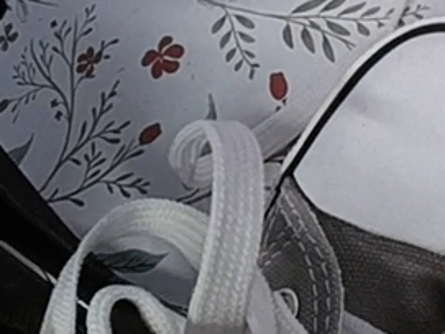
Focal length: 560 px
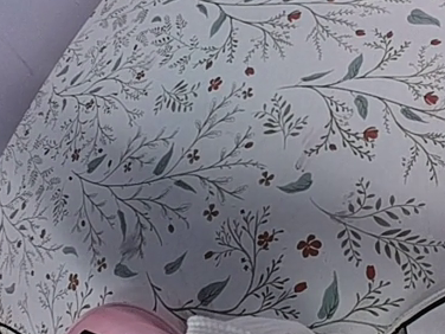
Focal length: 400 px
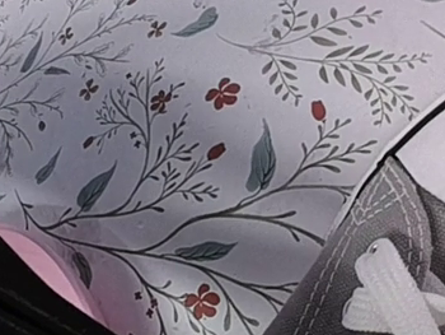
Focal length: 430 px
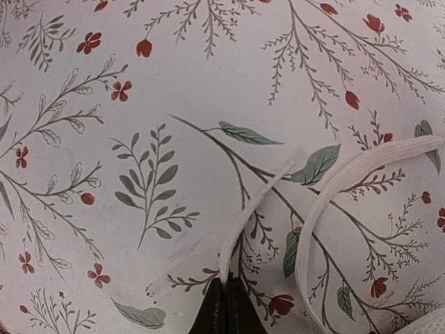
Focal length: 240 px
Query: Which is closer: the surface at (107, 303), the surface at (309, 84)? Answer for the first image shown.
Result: In the depth comparison of the surface at (107, 303) and the surface at (309, 84), the closer one is the surface at (107, 303).
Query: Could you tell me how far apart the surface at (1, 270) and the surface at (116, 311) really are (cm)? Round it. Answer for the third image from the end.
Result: distance from the surface at (1, 270) to the surface at (116, 311) is roughly 28 cm
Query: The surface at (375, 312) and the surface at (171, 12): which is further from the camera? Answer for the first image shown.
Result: For the surface at (375, 312) versus the surface at (171, 12), the deeper object is the surface at (171, 12).
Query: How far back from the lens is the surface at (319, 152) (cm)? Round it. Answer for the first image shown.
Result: Looking through the camera, the surface at (319, 152) is about 13 cm away.
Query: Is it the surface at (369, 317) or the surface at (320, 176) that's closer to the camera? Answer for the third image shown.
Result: When the surface at (369, 317) and the surface at (320, 176) are compared by distance to the camera, the closer is the surface at (369, 317).
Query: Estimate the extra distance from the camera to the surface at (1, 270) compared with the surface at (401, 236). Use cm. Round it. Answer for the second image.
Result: From the viewpoint, the surface at (1, 270) is farther than the surface at (401, 236) by approximately 24 cm.
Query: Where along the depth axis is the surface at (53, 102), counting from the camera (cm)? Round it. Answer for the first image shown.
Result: The surface at (53, 102) is at a depth of 22 cm.
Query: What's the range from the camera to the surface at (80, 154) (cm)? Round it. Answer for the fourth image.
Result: The distance from the camera to the surface at (80, 154) is 10 cm.
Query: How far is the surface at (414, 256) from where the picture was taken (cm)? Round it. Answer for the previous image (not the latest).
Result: The depth at the surface at (414, 256) is 10 cm.
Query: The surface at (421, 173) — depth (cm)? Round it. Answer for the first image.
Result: From the look of it, the surface at (421, 173) is 11 cm from the camera.
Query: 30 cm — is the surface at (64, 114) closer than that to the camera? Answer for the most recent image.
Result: Yes
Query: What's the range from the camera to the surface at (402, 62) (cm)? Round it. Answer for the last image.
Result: From where the picture was taken, the surface at (402, 62) is about 11 cm away.
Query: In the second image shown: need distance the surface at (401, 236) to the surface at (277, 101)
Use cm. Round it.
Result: The 3D distance between the surface at (401, 236) and the surface at (277, 101) comes to 16 cm.
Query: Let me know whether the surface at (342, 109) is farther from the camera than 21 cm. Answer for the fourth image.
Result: No
